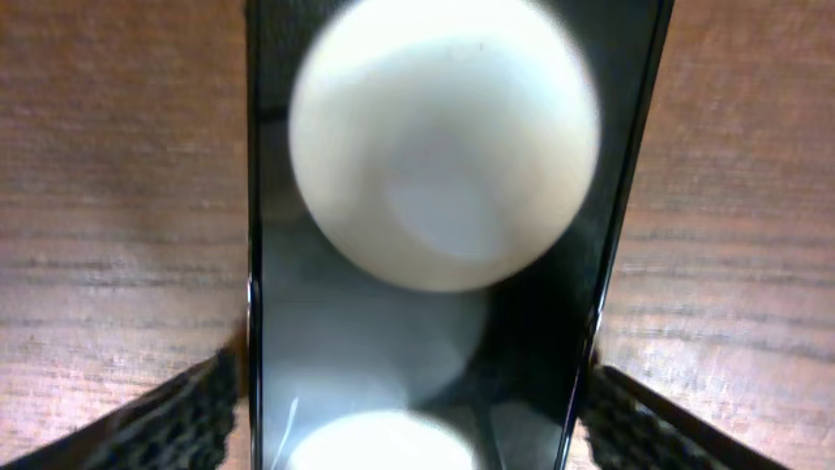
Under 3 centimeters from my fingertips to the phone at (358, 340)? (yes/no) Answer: Yes
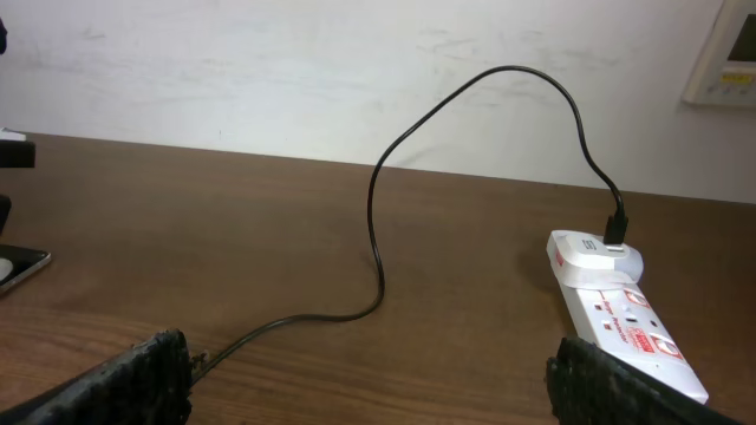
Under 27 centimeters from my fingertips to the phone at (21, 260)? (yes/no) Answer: No
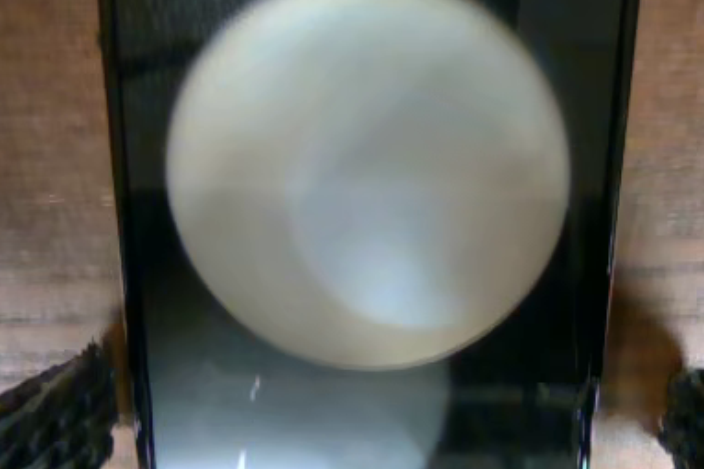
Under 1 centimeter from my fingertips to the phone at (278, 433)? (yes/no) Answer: No
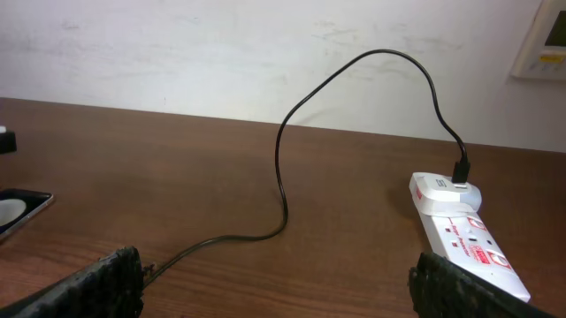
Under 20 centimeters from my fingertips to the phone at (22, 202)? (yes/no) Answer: No
